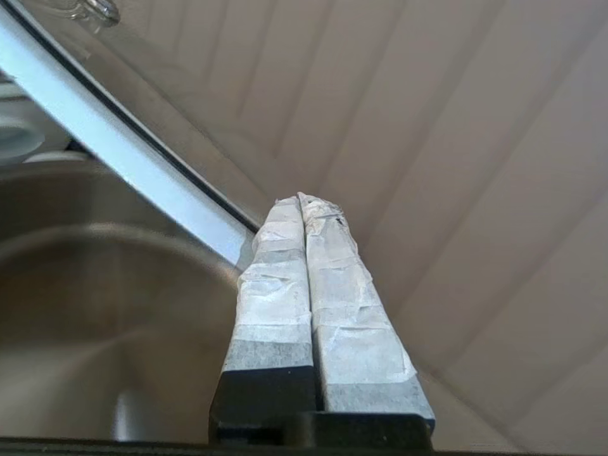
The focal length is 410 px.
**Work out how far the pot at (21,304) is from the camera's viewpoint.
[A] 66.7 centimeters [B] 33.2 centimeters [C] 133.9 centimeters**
[B]

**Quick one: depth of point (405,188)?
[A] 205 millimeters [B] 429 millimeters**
[B]

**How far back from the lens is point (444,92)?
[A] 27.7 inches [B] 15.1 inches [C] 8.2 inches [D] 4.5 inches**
[B]

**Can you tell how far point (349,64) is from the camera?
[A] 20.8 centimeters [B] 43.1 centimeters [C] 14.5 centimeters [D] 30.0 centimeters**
[B]

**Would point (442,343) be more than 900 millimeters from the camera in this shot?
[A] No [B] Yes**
[A]

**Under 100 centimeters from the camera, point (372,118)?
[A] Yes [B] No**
[A]

